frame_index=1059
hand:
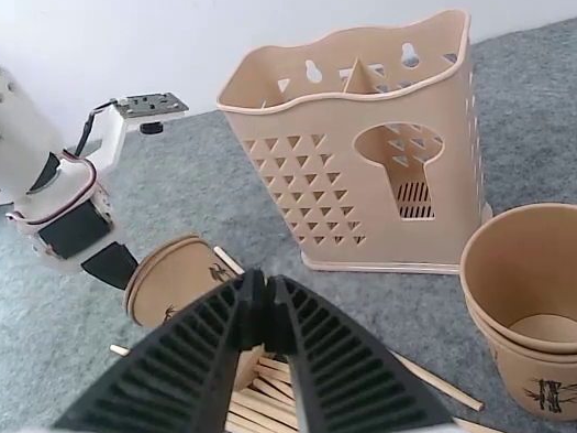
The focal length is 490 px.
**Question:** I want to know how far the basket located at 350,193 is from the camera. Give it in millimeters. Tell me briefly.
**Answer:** The basket located at 350,193 sits about 316 millimetres away.

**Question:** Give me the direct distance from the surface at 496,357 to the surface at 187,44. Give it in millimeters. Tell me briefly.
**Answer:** Somewhere around 495 millimetres.

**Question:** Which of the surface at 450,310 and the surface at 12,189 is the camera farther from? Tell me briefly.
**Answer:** That would be the surface at 450,310.

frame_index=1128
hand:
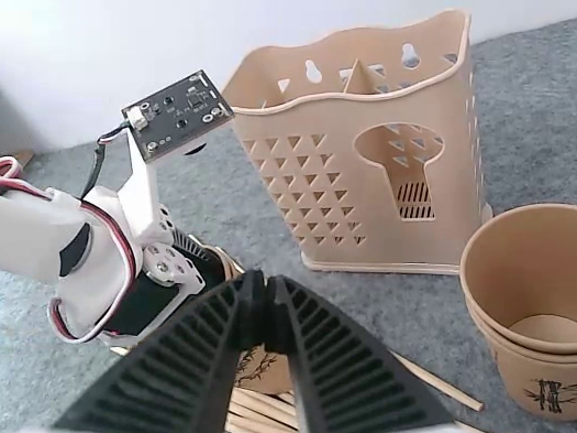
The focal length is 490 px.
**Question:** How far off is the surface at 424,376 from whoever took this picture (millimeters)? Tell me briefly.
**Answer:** Depth: 298 millimetres.

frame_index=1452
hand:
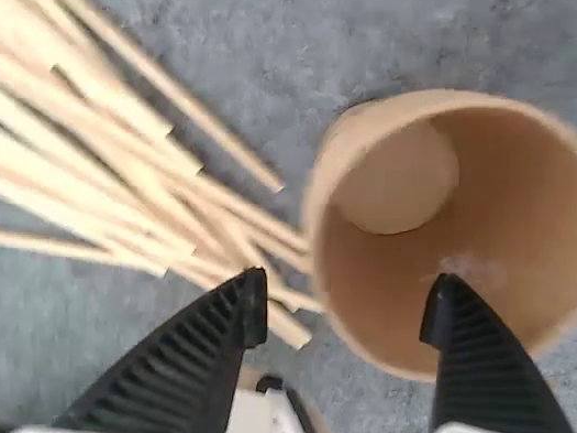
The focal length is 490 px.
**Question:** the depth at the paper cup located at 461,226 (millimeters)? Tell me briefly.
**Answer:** Somewhere near 194 millimetres.

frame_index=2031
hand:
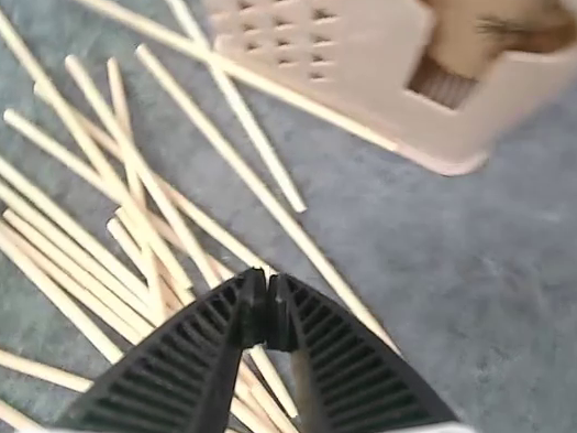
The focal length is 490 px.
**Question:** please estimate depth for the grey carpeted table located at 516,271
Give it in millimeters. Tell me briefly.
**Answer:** About 227 millimetres from the camera.

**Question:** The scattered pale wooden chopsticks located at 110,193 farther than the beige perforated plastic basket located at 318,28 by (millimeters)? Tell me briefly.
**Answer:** My estimate is 61 millimetres.

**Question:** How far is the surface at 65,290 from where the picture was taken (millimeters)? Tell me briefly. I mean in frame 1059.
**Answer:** I'd say 491 millimetres.

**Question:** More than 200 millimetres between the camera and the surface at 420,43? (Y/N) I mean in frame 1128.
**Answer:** Y.

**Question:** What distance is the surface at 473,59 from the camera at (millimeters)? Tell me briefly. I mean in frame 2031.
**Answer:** Approximately 157 millimetres.

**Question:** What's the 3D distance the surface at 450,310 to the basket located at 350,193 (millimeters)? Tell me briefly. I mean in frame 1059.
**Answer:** Around 102 millimetres.

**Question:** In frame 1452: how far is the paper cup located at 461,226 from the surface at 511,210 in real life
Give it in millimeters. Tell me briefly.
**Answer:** Just about 35 millimetres.

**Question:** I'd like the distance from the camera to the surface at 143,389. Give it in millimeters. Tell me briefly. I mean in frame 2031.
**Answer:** The camera is 90 millimetres from the surface at 143,389.

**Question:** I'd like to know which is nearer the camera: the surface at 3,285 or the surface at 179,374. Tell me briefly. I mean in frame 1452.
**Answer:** The surface at 179,374 is the nearer one.

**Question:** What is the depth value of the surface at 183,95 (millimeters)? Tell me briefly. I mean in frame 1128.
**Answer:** I'd say 204 millimetres.

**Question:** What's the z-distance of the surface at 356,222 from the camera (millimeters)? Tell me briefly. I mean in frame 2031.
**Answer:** It's 233 millimetres away.

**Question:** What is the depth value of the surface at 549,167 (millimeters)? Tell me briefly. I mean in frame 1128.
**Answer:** Maybe 377 millimetres.

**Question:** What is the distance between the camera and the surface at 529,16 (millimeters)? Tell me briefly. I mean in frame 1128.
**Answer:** Maybe 512 millimetres.

